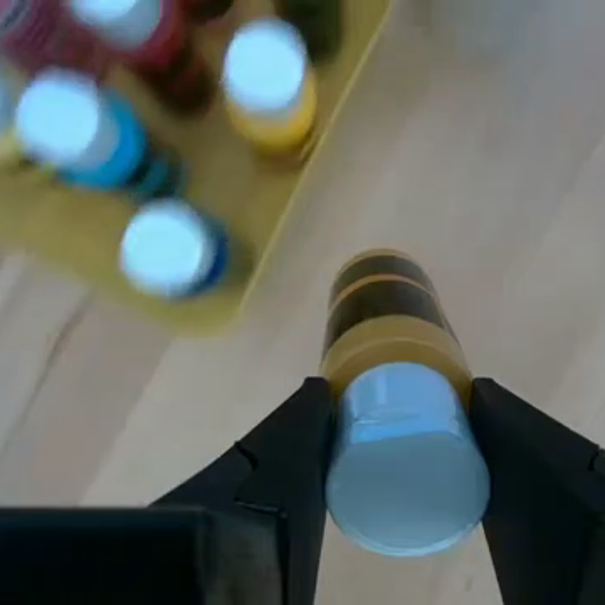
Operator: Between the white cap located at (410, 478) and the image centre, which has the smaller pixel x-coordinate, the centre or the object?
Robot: The centre.
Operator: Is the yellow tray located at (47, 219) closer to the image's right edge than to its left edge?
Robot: No.
